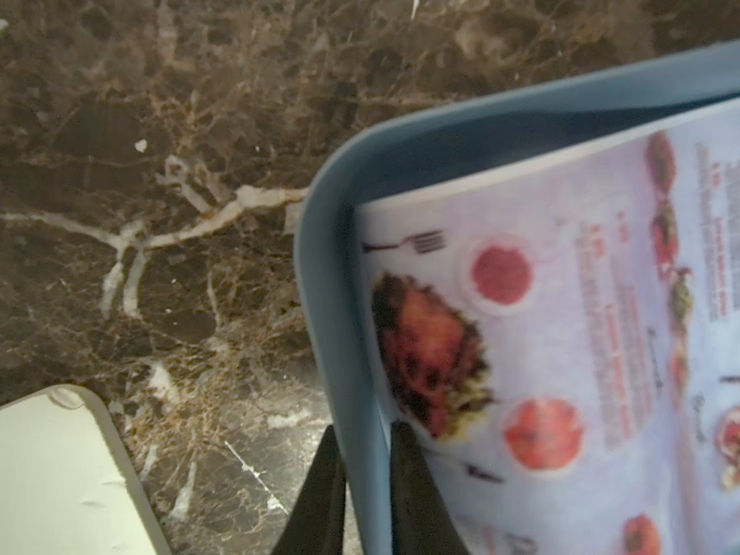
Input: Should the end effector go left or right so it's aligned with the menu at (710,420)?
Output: Right, I think.
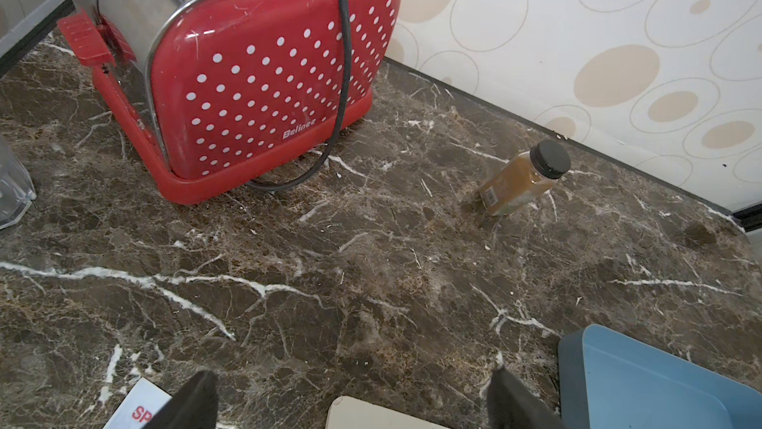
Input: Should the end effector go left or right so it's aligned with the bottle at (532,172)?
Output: Right, I think.
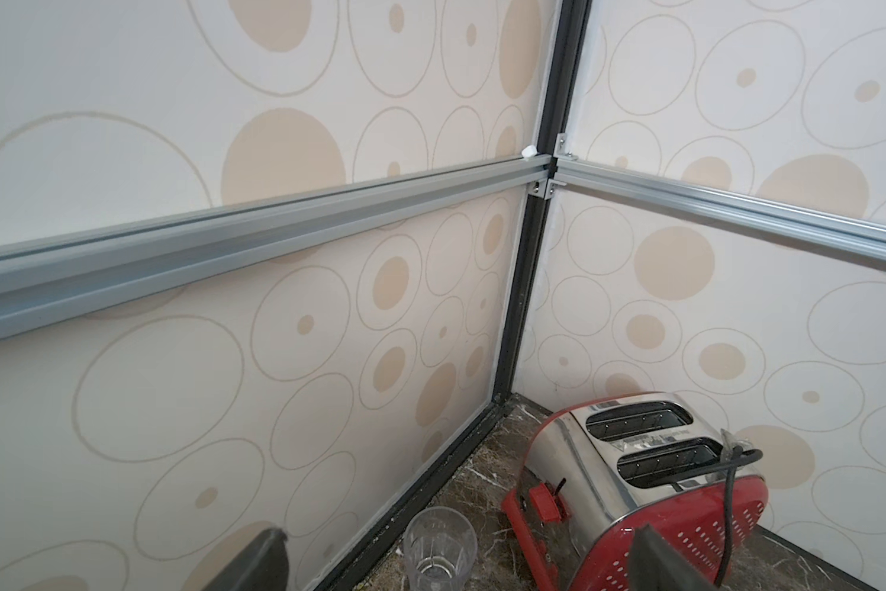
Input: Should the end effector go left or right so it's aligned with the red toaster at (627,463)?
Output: Right, I think.
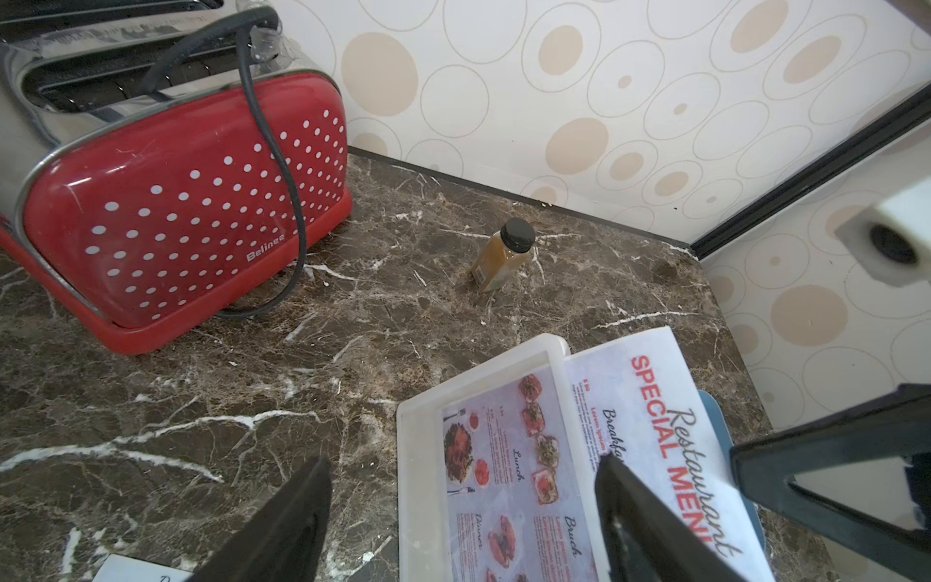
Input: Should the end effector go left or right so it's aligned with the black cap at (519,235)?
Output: Right, I think.
